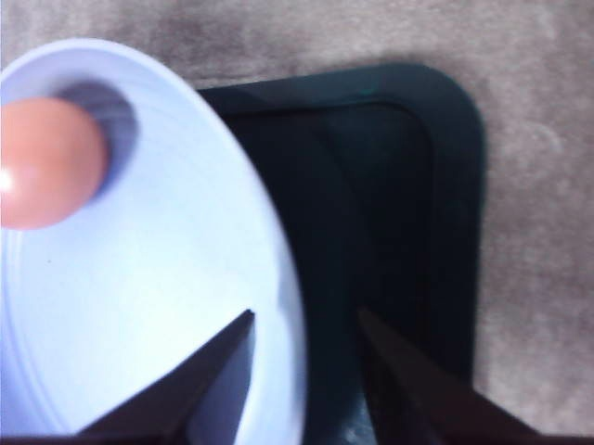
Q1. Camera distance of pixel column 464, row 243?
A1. 10.9 centimetres.

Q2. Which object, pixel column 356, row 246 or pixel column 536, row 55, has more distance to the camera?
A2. Pixel column 356, row 246.

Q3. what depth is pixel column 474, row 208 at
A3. 10.7 centimetres.

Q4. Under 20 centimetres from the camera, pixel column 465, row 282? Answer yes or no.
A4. Yes.

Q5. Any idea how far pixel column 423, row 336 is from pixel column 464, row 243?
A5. 2.8 centimetres.

